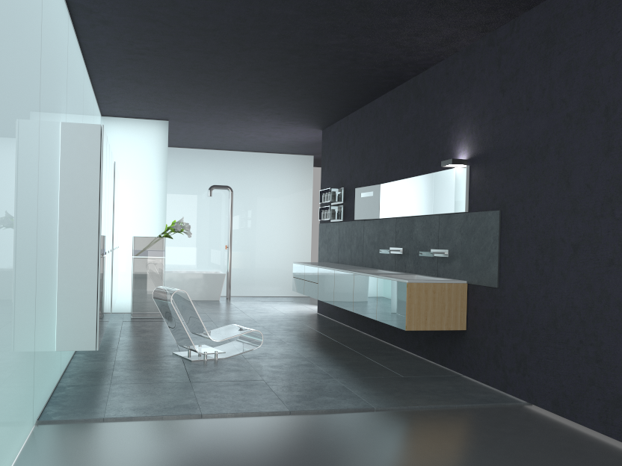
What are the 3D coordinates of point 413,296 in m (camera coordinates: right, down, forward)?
(1.14, 0.71, 7.33)

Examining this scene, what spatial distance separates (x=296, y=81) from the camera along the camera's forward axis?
958cm

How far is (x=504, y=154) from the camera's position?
6.86m

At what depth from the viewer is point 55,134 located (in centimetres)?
604

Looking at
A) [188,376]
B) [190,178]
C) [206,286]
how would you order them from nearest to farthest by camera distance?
1. [188,376]
2. [206,286]
3. [190,178]

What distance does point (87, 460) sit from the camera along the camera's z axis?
4384mm

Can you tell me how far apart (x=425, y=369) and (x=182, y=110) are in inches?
264

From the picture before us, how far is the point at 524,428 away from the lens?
548cm

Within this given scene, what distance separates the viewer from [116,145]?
41.8 ft

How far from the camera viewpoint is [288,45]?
310 inches

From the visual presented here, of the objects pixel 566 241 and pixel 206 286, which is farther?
pixel 206 286

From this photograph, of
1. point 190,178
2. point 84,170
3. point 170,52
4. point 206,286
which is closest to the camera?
point 84,170

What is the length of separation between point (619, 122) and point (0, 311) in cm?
462

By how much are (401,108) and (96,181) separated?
4800mm

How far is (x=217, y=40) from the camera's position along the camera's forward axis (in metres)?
7.74

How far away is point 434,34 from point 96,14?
3.61 m

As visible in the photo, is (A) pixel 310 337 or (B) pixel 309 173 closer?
(A) pixel 310 337

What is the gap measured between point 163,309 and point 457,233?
145 inches

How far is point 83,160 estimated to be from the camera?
6435 millimetres

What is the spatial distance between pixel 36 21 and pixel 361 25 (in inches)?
136

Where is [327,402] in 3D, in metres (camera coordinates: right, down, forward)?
(0.15, 1.57, 6.10)

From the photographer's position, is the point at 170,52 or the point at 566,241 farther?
the point at 170,52

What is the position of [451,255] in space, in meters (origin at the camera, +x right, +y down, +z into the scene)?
(1.67, 0.26, 7.88)
